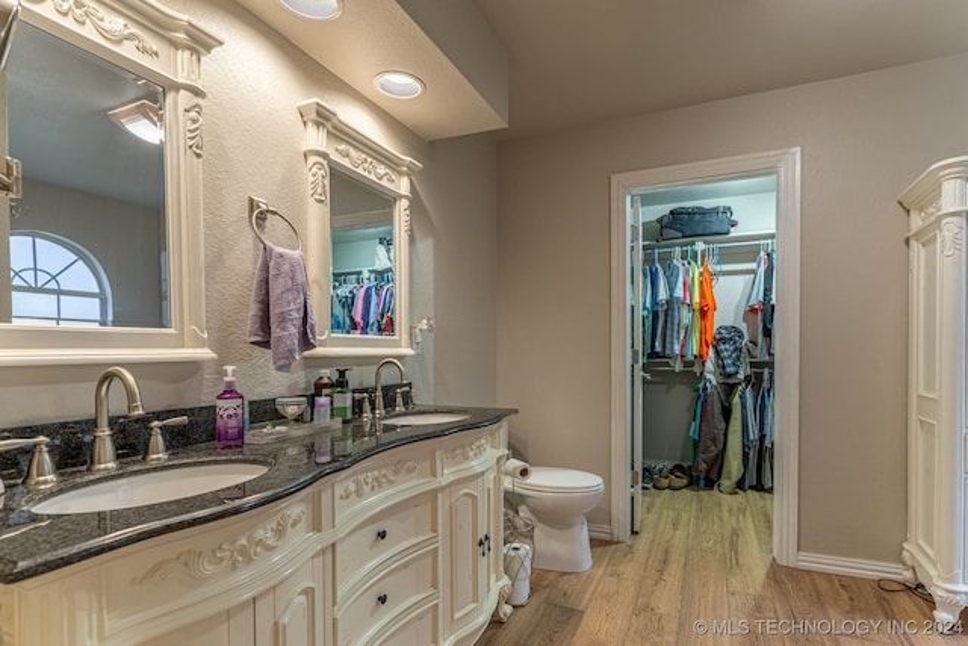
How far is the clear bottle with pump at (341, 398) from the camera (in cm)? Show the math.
Opposite edges: (342, 368), (342, 421)
Real size ≈ 18.3 cm
Size in the image = 421 - 368 = 53 px
Focal length ≈ 490 px
Depth = focal length * real size / size in the image = 490 * 18.3 / 53 = 169.2 cm
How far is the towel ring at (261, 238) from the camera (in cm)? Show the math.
Opposite edges: (252, 229), (297, 229)
Real size ≈ 14.2 cm
Size in the image = 297 - 252 = 45 px
Depth = focal length * real size / size in the image = 490 * 14.2 / 45 = 154.6 cm
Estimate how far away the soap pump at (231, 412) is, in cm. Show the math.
Opposite edges: (230, 365), (230, 449)
Real size ≈ 21.2 cm
Size in the image = 449 - 365 = 84 px
Depth = focal length * real size / size in the image = 490 * 21.2 / 84 = 123.7 cm
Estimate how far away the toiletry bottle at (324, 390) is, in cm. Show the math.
Opposite edges: (327, 369), (315, 420)
Real size ≈ 18.1 cm
Size in the image = sqrt((327 - 315)^2 + (420 - 369)^2) = 52 px
Depth = focal length * real size / size in the image = 490 * 18.1 / 52 = 170.6 cm
